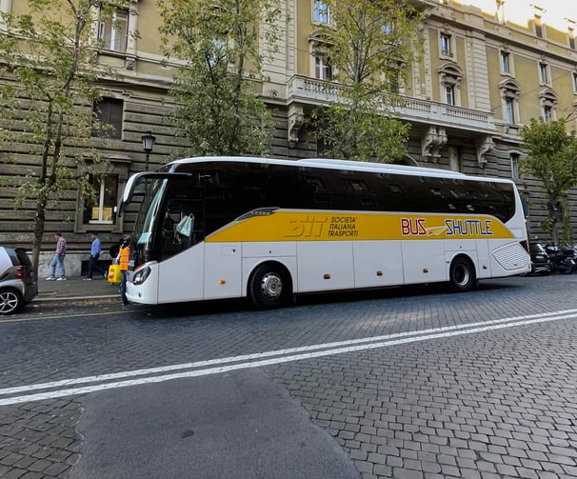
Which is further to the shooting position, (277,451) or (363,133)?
(363,133)

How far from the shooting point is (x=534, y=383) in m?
4.09

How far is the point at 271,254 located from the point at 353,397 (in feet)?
18.3

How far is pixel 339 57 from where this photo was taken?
16352 mm

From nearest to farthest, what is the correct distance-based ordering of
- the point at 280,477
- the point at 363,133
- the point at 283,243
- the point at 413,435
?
the point at 280,477 < the point at 413,435 < the point at 283,243 < the point at 363,133

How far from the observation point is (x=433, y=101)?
2250 centimetres

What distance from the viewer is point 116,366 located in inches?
188

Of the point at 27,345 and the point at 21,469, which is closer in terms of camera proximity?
the point at 21,469

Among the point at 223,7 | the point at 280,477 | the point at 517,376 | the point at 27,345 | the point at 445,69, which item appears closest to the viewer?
the point at 280,477

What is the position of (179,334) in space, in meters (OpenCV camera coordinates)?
(-1.91, 1.66, 6.45)

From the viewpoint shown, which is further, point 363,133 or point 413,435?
point 363,133

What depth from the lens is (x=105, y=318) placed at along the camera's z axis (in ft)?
26.1

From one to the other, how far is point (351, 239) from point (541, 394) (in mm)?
6578

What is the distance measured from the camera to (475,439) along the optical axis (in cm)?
296

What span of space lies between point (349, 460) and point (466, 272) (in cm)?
1103

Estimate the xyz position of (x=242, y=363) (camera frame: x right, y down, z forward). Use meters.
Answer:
(-0.60, 1.59, 4.78)

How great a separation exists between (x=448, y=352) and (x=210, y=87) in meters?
11.0

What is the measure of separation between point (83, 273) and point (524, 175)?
28.0 metres

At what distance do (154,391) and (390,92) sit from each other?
16089mm

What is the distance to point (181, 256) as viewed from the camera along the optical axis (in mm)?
8054

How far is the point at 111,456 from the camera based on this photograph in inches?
106

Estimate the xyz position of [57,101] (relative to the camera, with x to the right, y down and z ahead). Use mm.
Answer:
(-6709, -4017, 10468)

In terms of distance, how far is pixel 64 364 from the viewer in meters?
4.85
